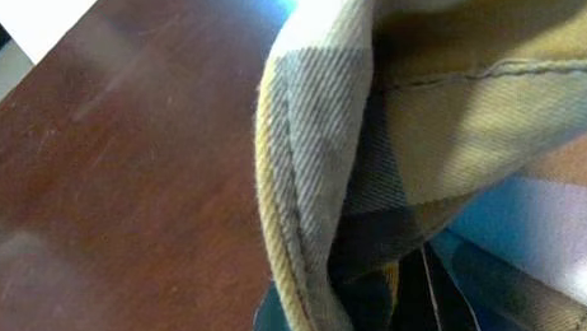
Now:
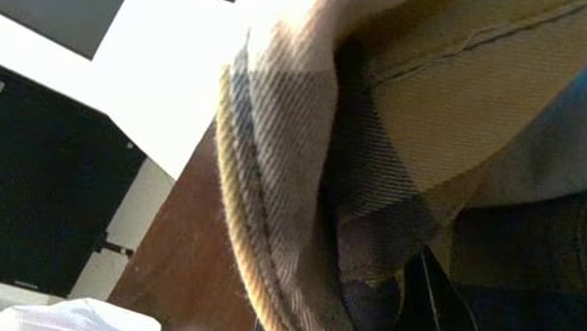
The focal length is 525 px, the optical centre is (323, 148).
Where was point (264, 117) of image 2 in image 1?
moved
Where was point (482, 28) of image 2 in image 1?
moved
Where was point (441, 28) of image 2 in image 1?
moved
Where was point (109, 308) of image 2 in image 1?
out of view
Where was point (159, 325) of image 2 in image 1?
out of view
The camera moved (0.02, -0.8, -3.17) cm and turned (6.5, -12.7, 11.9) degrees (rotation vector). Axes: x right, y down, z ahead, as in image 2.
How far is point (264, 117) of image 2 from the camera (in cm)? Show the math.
Match in image 1: it moved, so can't triangulate
Estimated depth ≈ 5.2 cm
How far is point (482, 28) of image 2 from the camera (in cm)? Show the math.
Match in image 1: it moved, so can't triangulate
Estimated depth ≈ 5.7 cm
